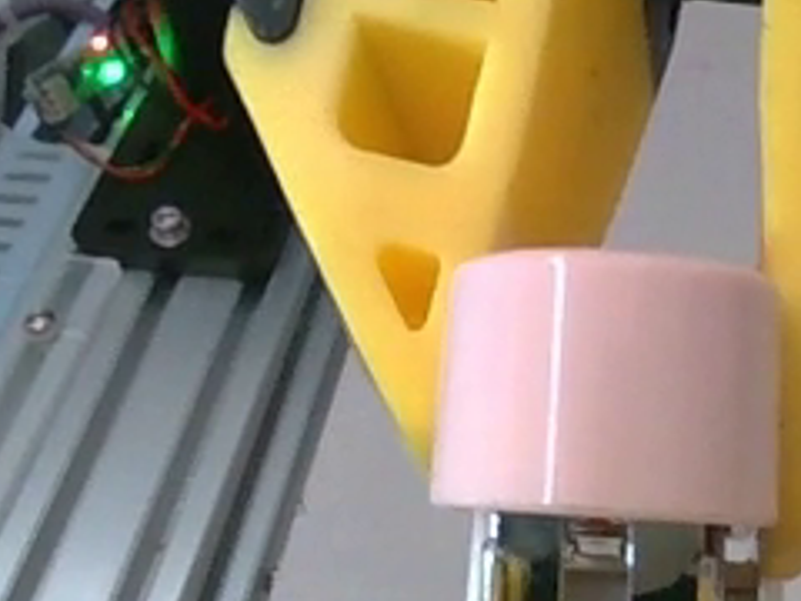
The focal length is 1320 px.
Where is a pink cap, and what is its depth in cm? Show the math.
Position in the image: (605, 378)
Edge pixels: (443, 373), (776, 397)
Span in pixels = sqrt((776 - 443)^2 + (397 - 373)^2) = 334 px
True span ≈ 2.1 cm
Distance from the camera = focal length * true span / span in pixels = 1320 * 2.1 / 334 = 8.3 cm
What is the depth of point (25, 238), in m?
0.439
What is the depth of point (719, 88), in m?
0.482
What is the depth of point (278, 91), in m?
0.101
